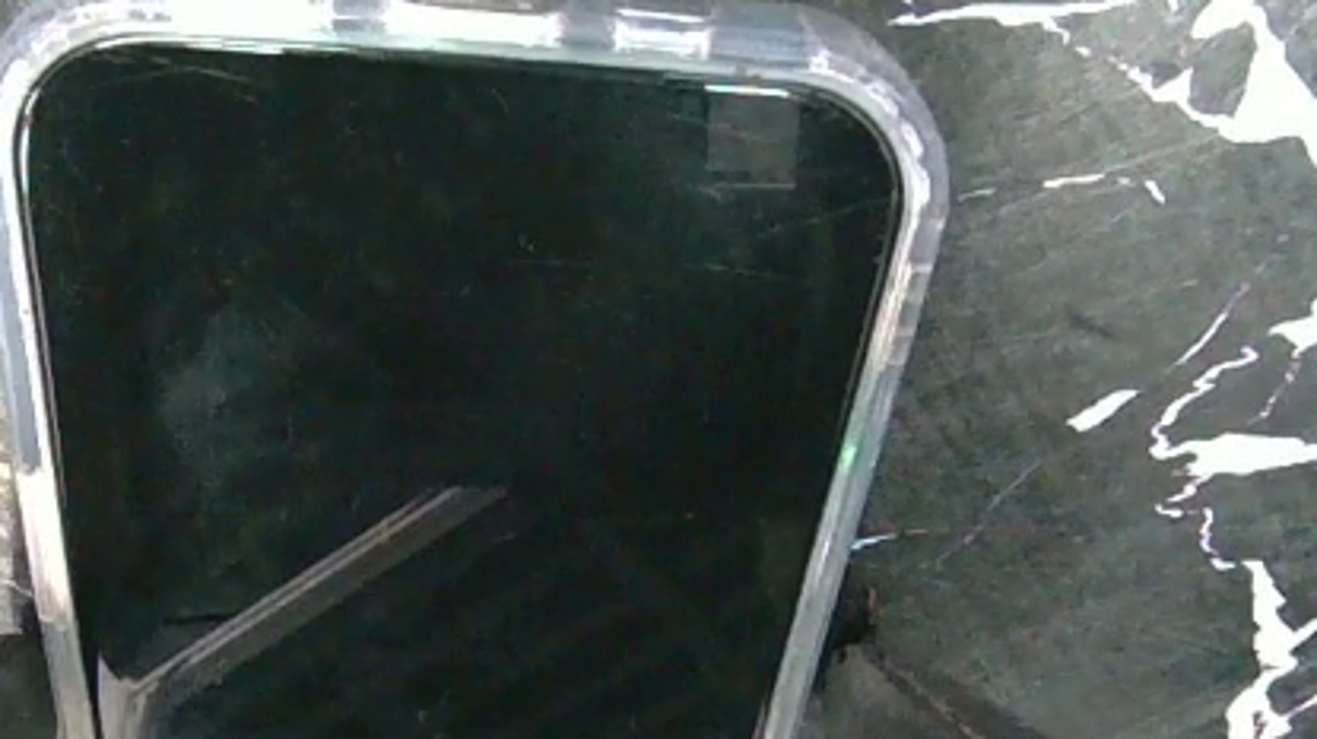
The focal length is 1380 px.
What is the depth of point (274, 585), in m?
0.135
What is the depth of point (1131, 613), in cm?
14.7
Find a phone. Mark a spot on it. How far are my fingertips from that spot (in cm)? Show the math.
Where the fingertips would meet: at (431, 672), depth ≈ 14.9 cm
Phone: at (458, 248), depth ≈ 11.5 cm
Ahead = object depth − fingertip depth = 11.5 − 14.9 = -3.4 cm
Right of the fingertips ≈ 0.4 cm
Down from the fingertips ≈ -3.9 cm
Straight-line distance = √(ahead² + right² + down²) = √((-3.4)² + 0.4² + (-3.9)²) = 5.2 cm
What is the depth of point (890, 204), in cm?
11.2
